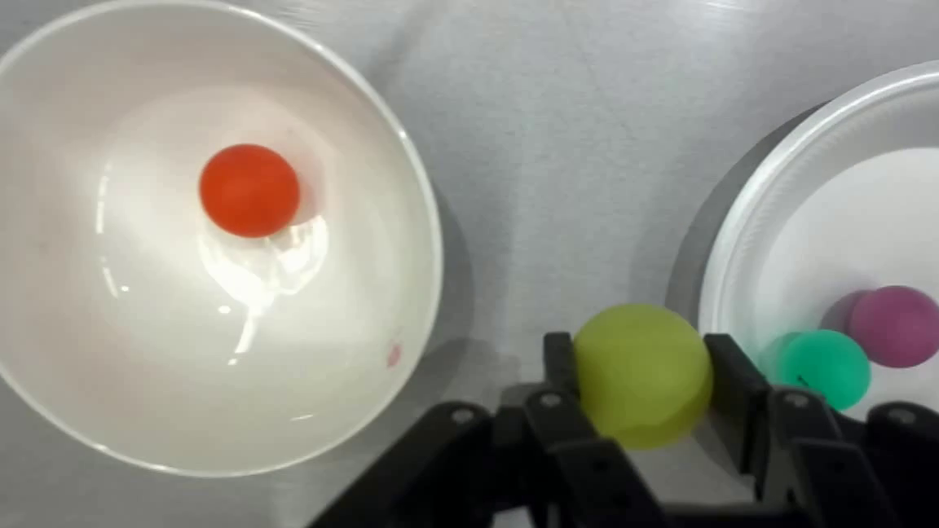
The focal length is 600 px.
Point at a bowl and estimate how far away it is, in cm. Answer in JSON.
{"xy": [212, 349], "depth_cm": 27.9}
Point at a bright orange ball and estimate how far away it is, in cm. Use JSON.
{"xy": [248, 180], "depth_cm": 24.7}
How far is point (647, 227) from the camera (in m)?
0.299
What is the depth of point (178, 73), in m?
0.241
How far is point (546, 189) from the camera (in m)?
0.292
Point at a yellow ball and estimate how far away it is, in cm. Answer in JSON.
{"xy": [642, 357], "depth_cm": 15.3}
